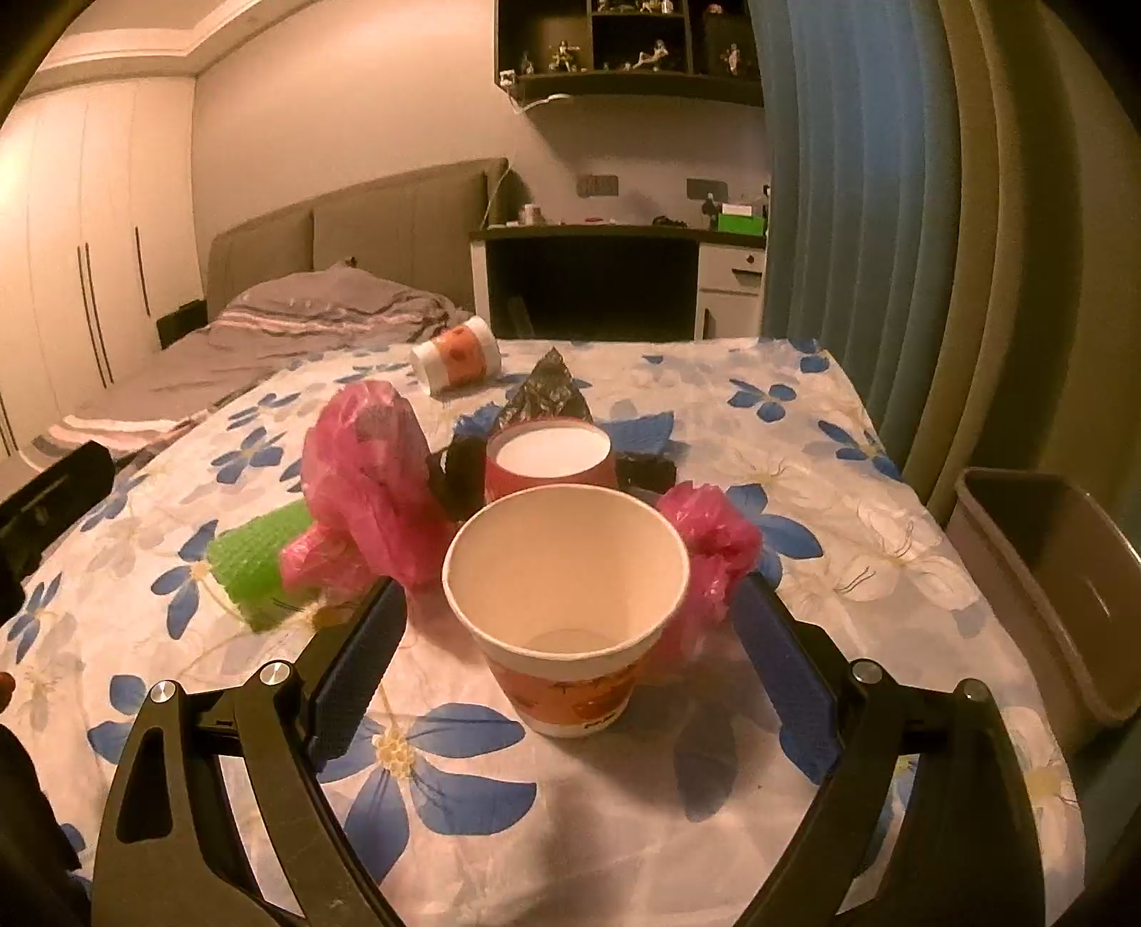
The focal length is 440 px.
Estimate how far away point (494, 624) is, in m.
0.147
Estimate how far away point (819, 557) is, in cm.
23.7
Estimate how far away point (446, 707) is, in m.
0.167
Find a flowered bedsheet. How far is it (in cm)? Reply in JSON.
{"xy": [663, 818], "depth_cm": 12.2}
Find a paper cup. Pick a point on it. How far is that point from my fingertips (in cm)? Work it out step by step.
Where the fingertips would meet: at (571, 588), depth ≈ 12.9 cm
Paper cup: at (544, 452), depth ≈ 18.3 cm
Ahead = object depth − fingertip depth = 18.3 − 12.9 = 5.4 cm
Right of the fingertips ≈ -1.1 cm
Down from the fingertips ≈ -4.2 cm
Distance = √(ahead² + right² + down²) = √(5.4² + (-1.1)² + (-4.2)²) = 6.9 cm
